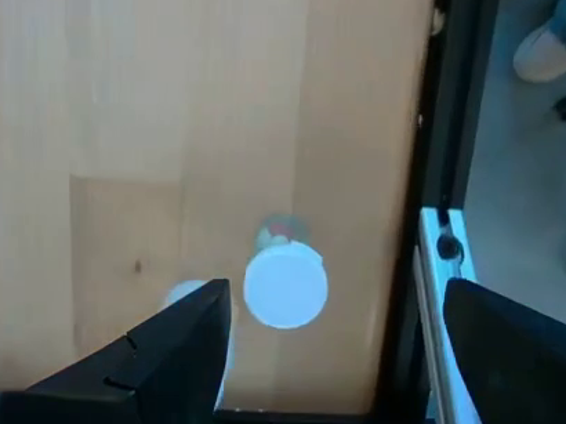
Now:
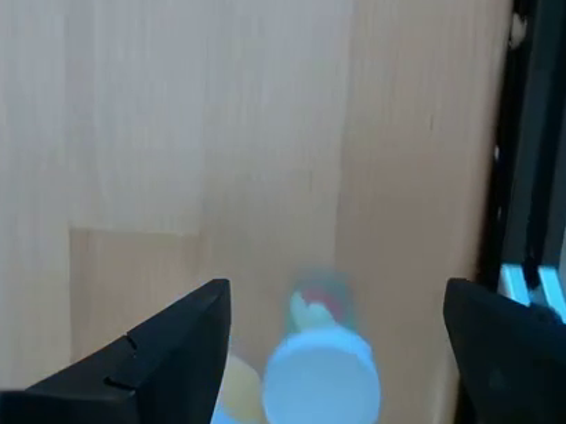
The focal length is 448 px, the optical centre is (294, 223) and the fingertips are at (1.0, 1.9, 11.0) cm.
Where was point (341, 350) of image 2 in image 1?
[299, 258]
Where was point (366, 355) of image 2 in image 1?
[318, 262]
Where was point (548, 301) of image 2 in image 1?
[453, 233]
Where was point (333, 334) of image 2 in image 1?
[293, 248]
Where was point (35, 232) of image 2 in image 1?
[39, 180]
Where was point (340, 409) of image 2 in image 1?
[298, 298]
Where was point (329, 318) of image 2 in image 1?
[289, 241]
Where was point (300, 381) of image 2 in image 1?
[270, 280]
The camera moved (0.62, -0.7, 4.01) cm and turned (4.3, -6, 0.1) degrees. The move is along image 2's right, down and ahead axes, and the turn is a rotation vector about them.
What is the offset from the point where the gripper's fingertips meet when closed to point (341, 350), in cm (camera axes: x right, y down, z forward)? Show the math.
Match in image 1: (299, 258)
Lens distortion: small
With the camera's turn undone = (299, 258) rotated by (-4.3, 6, -0.1) degrees = (347, 292)
Disparity in y = 292 - 350 = -58 px
Pixels from centre = 292 - 223 = 69 px
Depth = (focal length * move down - pixels from centre * move ahead) / disparity = (448 * (-0.7) - 69 * 4.01) / (-58) = (-313.6 - 276.69) / (-58) = -590.29 / (-58) = 10.2 cm
Right of the camera = (x - centre x) * depth / focal length = (341 - 294) * 10.2 / 448 = 1.1 cm
Down from the camera = (y - centre y) * depth / focal length = (350 - 223) * 10.2 / 448 = 2.9 cm
Offset = (right, down, depth) - fingertips = (1.1, 2.9, 10.2) - (1.0, 1.9, 11.0) = (0.1, 1.0, -0.8) cm
Is that point where the fingertips would close? yes
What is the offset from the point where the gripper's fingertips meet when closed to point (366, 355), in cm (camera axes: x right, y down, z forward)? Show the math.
Match in image 1: (318, 262)
Lens distortion: small
With the camera's turn undone = (318, 262) rotated by (-4.3, 6, -0.1) degrees = (366, 297)
Disparity in y = 297 - 355 = -58 px
Pixels from centre = 297 - 223 = 74 px
Depth = (focal length * move down - pixels from centre * move ahead) / disparity = (448 * (-0.7) - 74 * 4.01) / (-58) = (-313.6 - 296.74) / (-58) = -610.34 / (-58) = 10.5 cm
Right of the camera = (x - centre x) * depth / focal length = (366 - 294) * 10.5 / 448 = 1.7 cm
Down from the camera = (y - centre y) * depth / focal length = (355 - 223) * 10.5 / 448 = 3.1 cm
Offset = (right, down, depth) - fingertips = (1.7, 3.1, 10.5) - (1.0, 1.9, 11.0) = (0.7, 1.2, -0.5) cm
Is that point where the fingertips would close? yes
